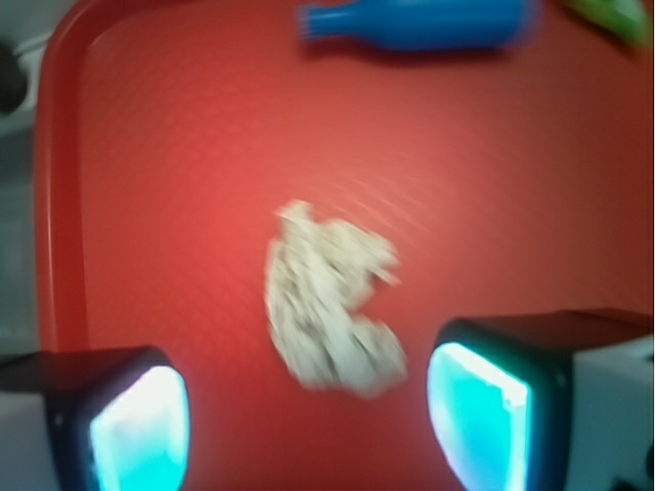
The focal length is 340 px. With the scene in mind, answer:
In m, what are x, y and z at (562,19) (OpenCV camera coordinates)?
(0.143, -0.131, 0.171)

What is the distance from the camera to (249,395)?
0.532ft

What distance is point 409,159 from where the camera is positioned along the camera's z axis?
0.168 m

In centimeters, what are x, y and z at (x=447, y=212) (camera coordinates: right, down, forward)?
(6.8, -1.9, 16.6)

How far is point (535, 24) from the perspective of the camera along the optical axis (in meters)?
0.171

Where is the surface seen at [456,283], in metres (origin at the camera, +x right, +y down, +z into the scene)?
(0.071, 0.016, 0.163)

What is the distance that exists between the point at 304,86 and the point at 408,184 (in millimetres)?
74

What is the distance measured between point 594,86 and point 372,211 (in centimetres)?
14.4

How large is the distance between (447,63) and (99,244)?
204 mm

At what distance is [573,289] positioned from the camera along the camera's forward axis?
161 millimetres

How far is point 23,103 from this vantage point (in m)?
0.184

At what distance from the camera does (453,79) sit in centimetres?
17.0

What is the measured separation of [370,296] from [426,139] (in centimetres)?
8.4

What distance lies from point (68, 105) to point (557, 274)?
270 mm

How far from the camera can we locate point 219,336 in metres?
0.165

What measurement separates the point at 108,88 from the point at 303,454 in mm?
216

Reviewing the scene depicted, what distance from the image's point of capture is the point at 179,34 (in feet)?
0.580

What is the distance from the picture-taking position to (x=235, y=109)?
0.172m
